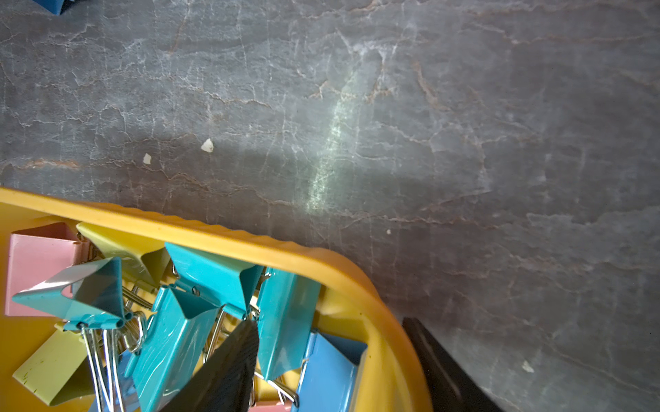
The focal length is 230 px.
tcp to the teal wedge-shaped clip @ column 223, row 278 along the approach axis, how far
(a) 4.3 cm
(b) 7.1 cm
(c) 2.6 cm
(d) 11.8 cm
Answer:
c
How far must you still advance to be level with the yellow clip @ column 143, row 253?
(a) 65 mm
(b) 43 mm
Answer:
b
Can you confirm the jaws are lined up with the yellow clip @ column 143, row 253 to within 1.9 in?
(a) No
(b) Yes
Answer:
a
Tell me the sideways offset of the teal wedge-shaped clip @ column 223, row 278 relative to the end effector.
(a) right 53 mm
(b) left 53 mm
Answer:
b
